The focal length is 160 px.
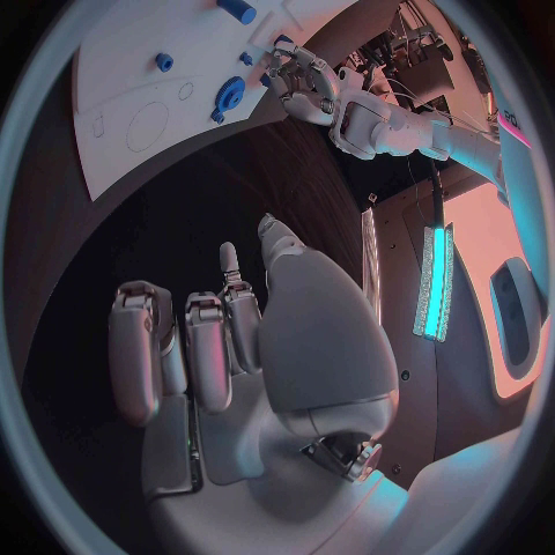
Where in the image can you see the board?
[128, 69]

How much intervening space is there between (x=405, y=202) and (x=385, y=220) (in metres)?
0.47

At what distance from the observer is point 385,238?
203.6 cm

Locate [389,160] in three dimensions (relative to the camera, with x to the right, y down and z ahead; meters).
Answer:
(2.071, -1.679, 2.034)

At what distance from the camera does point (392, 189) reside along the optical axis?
2294 mm

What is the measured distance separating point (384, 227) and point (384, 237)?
229mm

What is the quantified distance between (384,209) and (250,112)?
3.02 meters

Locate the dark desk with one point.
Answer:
(175, 221)

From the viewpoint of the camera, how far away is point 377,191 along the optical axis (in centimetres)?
249.2

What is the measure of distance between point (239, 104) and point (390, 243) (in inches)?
96.67

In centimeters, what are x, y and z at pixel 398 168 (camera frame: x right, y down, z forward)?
(226.2, -158.1, 202.0)

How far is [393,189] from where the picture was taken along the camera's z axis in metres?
2.28

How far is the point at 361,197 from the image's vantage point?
272.7cm

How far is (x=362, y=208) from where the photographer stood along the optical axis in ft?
9.38

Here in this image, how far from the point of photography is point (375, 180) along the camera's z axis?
7.865ft

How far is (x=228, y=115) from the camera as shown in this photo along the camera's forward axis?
27.4cm
